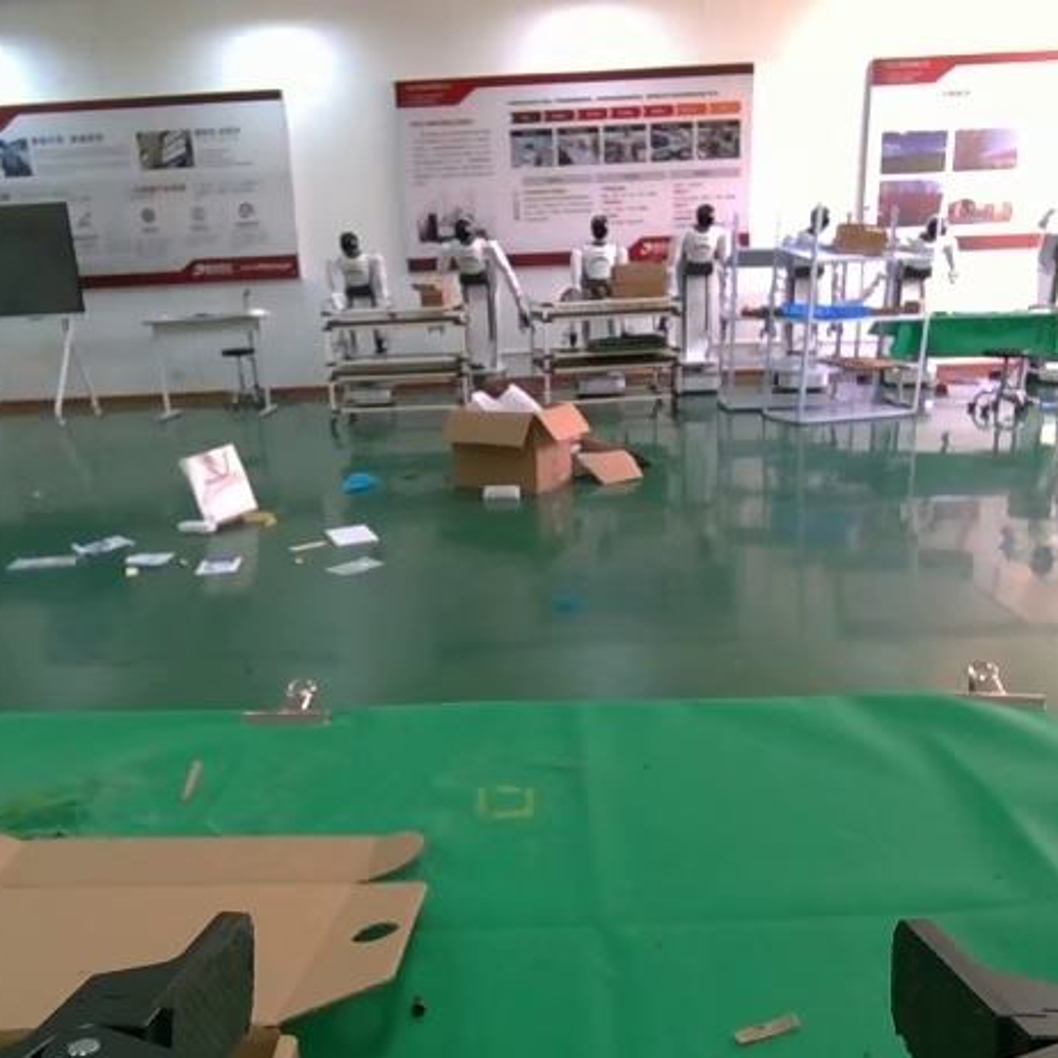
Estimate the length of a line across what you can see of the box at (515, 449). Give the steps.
True size ~ 57.6 cm
Edges: (452, 449), (571, 449)
Size in the image = 571 - 452 = 119 px
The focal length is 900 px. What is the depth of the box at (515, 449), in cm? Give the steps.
Distance from the camera = focal length * true size / size in the image = 900 * 57.6 / 119 = 435.6 cm
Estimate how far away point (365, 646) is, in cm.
287.0
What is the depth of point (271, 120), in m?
6.48
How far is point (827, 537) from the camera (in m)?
3.92
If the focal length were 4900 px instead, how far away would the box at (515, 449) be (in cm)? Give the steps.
Distance from the camera = focal length * true size / size in the image = 4900 * 57.6 / 119 = 2371.8 cm
